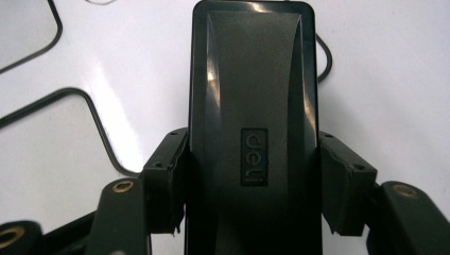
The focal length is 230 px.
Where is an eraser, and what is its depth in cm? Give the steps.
Location: (254, 132)
Endpoints: (189, 127), (317, 127)
Size in the image = 317 - 189 = 128 px
True size ~ 4.4 cm
Distance = focal length * true size / size in the image = 230 * 4.4 / 128 = 7.9 cm
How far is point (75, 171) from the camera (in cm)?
14.8
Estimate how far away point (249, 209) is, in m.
0.076
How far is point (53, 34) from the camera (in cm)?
18.1
